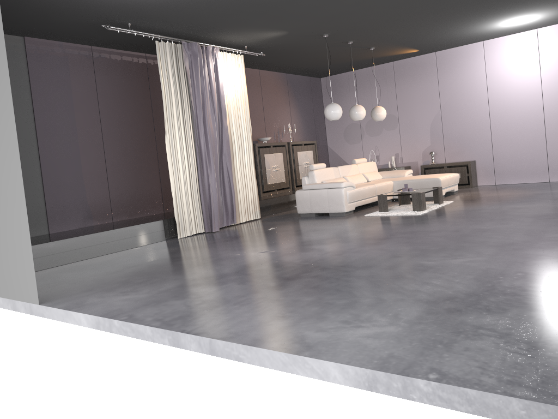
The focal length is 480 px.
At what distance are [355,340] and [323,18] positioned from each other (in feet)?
19.0

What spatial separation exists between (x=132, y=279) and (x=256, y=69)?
683 centimetres

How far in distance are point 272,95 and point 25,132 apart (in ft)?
18.3

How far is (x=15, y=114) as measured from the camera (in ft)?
21.0

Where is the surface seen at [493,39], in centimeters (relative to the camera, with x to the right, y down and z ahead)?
(440, -299, 987)

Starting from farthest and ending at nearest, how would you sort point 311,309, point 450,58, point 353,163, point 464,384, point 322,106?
point 322,106 → point 450,58 → point 353,163 → point 311,309 → point 464,384

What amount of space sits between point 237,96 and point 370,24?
8.08ft

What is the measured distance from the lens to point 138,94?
7947 millimetres

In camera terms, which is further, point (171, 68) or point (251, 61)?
point (251, 61)

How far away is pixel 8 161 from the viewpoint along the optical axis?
3966 mm

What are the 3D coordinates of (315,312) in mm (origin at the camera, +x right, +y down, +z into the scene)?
(222, 775, 2954)

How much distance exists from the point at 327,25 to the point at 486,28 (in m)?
3.35

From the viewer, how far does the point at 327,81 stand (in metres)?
12.3

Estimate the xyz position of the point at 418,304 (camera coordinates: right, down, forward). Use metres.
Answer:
(0.83, 0.71, 2.89)

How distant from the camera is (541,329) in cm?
232

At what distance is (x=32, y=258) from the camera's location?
3882 mm

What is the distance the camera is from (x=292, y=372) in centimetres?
235

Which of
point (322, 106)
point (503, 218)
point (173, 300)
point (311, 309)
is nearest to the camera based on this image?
point (311, 309)

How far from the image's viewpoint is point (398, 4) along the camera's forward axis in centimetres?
687

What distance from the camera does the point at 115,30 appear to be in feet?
20.7

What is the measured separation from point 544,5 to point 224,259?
6660 millimetres

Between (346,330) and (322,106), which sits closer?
(346,330)

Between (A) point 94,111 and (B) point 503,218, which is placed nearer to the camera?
(B) point 503,218
